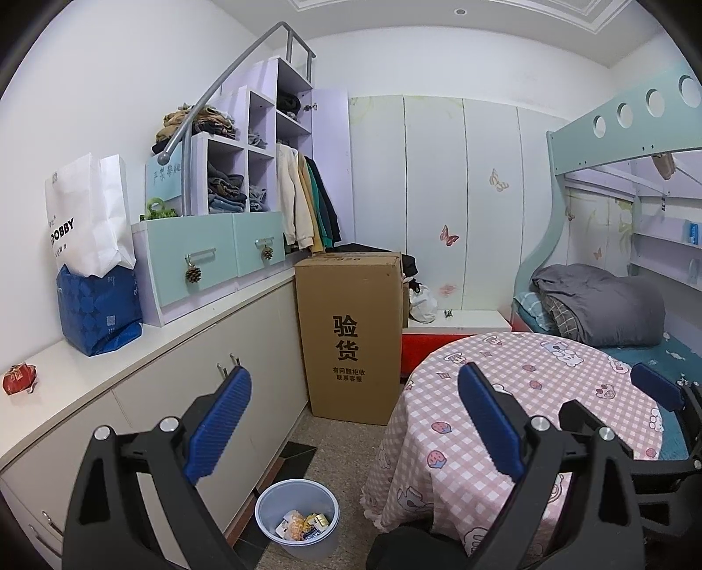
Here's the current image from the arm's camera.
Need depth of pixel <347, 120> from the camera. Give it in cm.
148.2
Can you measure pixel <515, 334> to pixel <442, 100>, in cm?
156.2
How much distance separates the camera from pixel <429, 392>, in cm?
45.0
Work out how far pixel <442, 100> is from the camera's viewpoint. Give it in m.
1.366
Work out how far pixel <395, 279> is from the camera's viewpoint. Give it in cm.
104.8
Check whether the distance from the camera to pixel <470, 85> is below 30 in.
No
